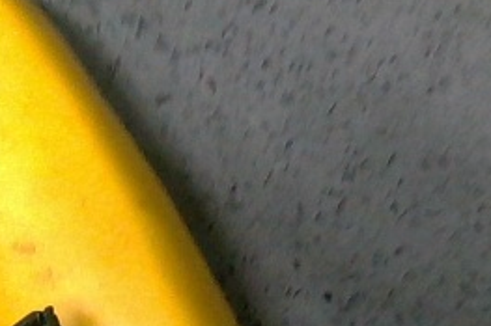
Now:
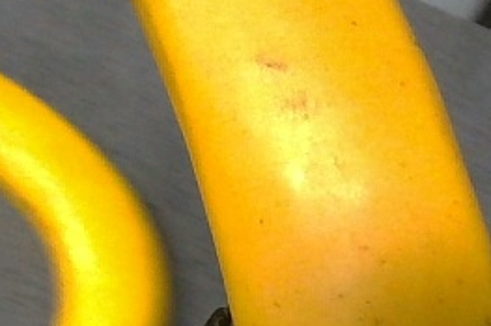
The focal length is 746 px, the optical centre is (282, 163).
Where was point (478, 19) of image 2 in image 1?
out of view
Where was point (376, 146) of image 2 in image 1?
moved
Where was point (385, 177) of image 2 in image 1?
moved
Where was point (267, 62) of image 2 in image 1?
moved
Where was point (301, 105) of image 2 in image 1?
moved
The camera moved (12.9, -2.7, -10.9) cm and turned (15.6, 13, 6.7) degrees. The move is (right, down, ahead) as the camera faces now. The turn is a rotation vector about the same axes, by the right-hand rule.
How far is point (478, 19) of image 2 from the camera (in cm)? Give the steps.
Same point in image 1: out of view, so can't triangulate
Depth ≈ 45.6 cm
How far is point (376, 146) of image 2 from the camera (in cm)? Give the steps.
Same point in image 1: it moved, so can't triangulate
Depth ≈ 8.0 cm
